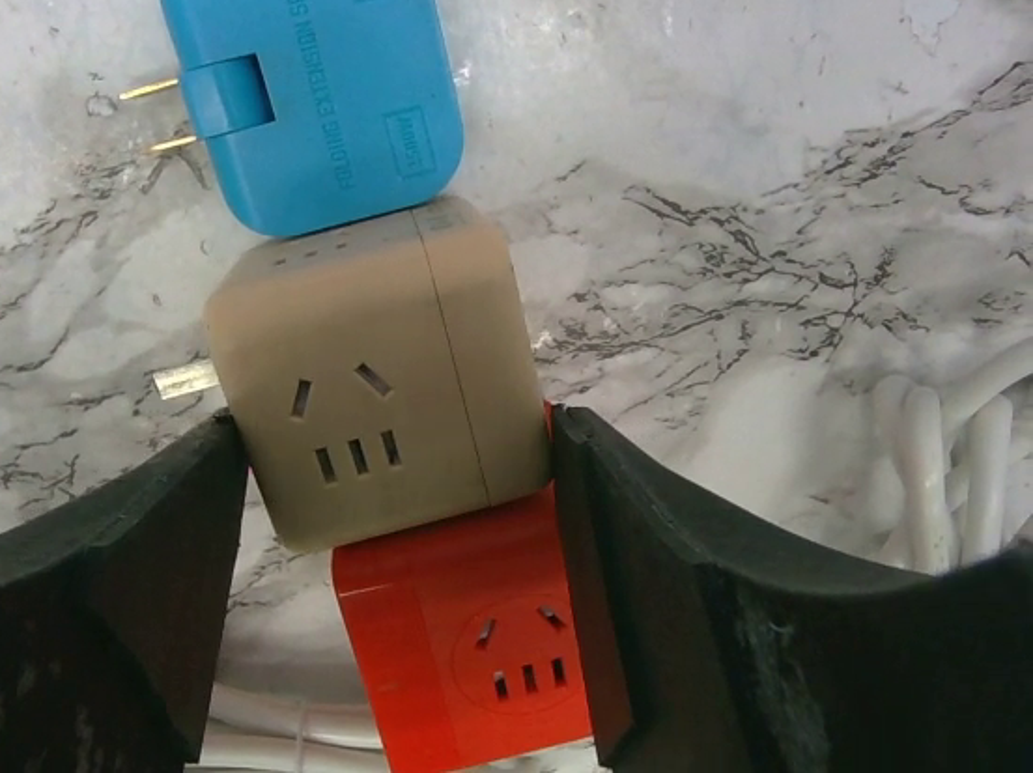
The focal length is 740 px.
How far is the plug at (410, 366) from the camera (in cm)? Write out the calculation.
True size ≈ 5.5 cm
Opposite edges: (234, 412), (526, 336)
Size in the image = √((526 - 234)² + (412 - 336)²) = 302 px
Distance = focal length · true size / size in the image = 740 · 5.5 / 302 = 13.5 cm
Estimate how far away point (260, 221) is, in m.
0.164
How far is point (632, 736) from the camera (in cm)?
9.3
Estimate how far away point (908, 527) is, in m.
0.183
